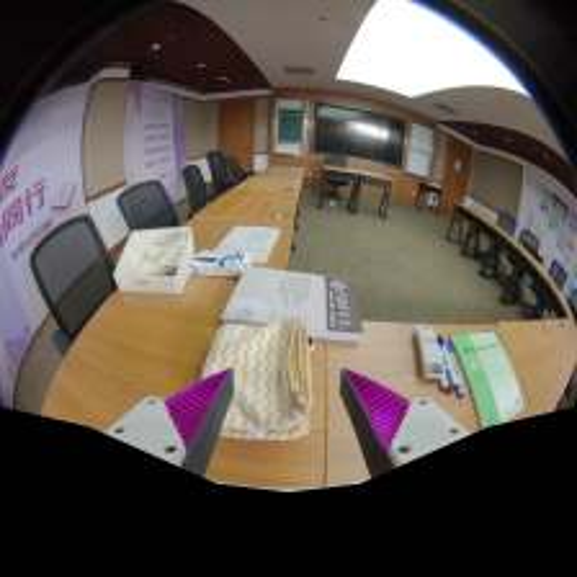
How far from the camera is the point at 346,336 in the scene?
16.72 inches

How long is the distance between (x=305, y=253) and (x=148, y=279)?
194.7cm

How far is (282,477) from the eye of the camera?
0.729 ft

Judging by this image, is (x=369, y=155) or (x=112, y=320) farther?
(x=369, y=155)

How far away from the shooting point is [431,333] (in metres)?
0.422

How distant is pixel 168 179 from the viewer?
3388 millimetres

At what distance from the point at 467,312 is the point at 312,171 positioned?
15.103 feet

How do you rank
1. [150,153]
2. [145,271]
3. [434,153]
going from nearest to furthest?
[145,271] < [150,153] < [434,153]

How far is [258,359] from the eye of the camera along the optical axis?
0.317 m

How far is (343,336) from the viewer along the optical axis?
1.396ft

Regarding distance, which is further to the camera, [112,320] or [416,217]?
[416,217]

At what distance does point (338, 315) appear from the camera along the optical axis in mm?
462

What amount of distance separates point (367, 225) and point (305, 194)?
1913mm

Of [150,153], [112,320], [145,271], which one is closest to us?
[112,320]

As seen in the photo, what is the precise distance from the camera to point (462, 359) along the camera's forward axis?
0.374 m

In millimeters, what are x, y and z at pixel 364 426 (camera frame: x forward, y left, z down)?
(89, -36, 66)

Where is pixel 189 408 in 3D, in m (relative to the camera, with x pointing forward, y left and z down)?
(0.093, 0.050, 0.060)

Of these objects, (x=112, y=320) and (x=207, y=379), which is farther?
(x=112, y=320)

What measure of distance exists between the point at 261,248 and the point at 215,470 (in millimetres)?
637

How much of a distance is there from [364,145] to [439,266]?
3721mm

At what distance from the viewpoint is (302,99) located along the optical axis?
3.832m

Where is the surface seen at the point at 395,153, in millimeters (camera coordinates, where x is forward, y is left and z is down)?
(4401, -2649, -3344)

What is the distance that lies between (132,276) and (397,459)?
0.635 m
